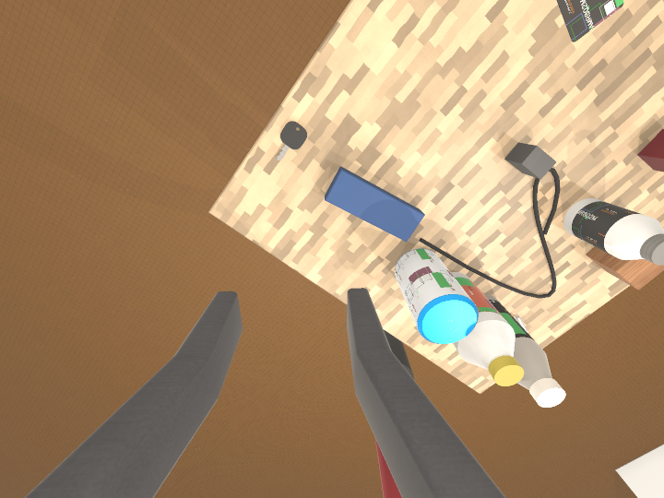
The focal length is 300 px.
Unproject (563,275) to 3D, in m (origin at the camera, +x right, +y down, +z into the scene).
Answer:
(0.341, 0.039, 0.448)

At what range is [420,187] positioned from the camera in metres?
0.39

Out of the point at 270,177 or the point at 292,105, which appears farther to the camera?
the point at 270,177

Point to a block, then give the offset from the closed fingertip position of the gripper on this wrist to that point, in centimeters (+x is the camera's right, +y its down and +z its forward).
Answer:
(373, 204), offset (6.2, -7.5, 26.6)

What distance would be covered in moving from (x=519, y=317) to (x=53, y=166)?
4.785ft

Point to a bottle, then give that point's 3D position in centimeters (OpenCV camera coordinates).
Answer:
[489,338], at (17.1, 9.8, 33.1)

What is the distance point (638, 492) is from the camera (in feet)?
5.93

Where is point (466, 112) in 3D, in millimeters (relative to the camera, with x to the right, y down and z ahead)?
(155, -157, 352)

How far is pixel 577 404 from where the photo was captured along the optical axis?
1670 millimetres

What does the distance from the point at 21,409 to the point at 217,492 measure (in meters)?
1.18

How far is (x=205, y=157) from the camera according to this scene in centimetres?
107.1

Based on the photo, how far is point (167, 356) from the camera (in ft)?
4.74

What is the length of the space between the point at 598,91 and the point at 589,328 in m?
1.54

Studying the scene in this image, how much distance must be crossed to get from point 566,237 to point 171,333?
4.877ft

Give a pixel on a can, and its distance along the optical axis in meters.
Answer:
(434, 298), 0.318 meters

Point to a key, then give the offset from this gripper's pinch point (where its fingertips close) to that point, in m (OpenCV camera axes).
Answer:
(291, 137), offset (-0.034, -0.150, 0.253)

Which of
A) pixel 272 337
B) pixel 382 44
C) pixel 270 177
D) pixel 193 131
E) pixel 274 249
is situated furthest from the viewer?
pixel 272 337

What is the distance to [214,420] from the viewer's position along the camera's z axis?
1644mm

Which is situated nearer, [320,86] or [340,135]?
[320,86]

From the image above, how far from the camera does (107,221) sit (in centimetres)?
116.0

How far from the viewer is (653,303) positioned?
1396 mm
